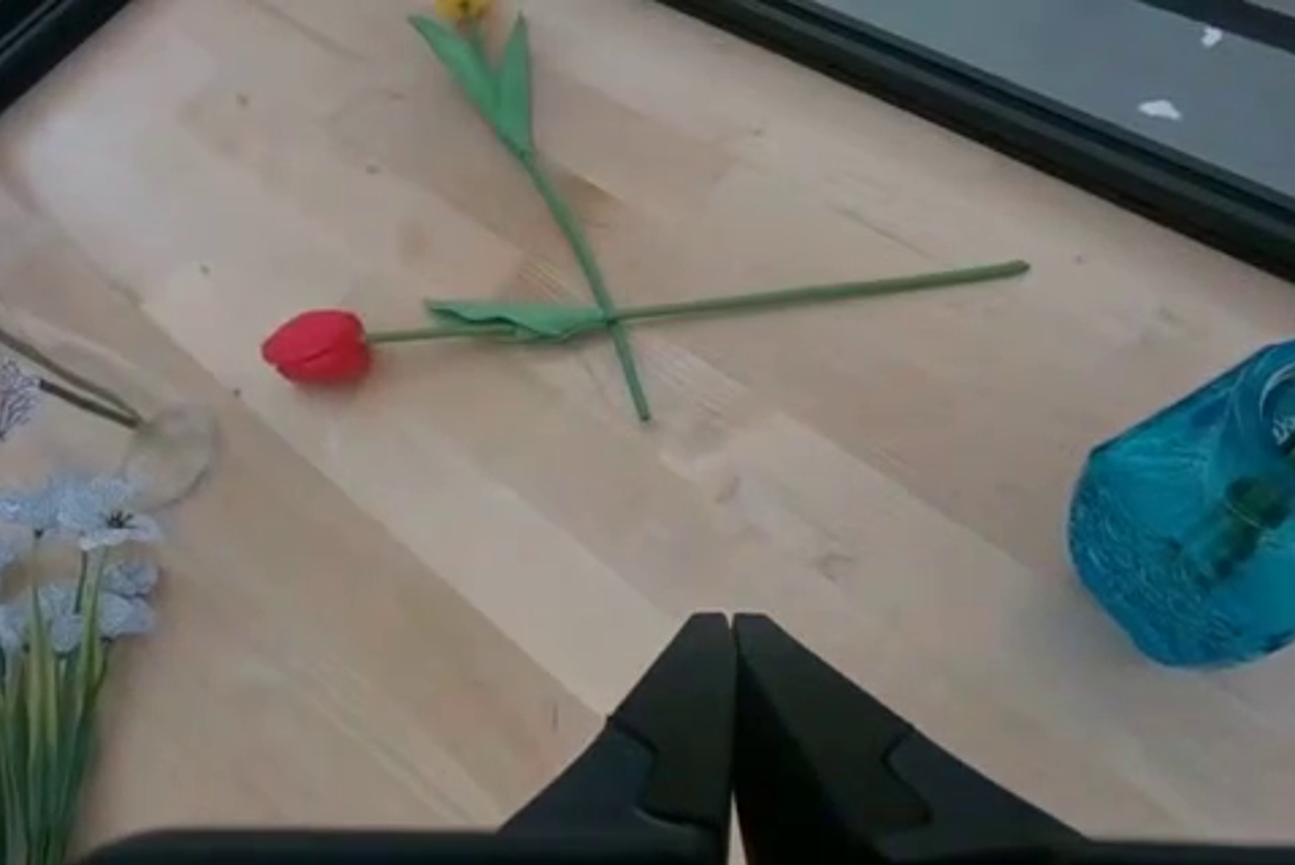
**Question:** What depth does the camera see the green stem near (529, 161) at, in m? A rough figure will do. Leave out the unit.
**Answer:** 0.44

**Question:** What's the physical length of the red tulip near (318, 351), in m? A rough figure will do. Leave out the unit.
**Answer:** 0.05

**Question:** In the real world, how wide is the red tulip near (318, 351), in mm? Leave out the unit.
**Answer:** 33

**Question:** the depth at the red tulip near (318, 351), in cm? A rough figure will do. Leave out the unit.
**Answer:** 40

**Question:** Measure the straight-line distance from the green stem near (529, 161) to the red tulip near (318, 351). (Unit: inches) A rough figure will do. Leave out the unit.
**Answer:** 6

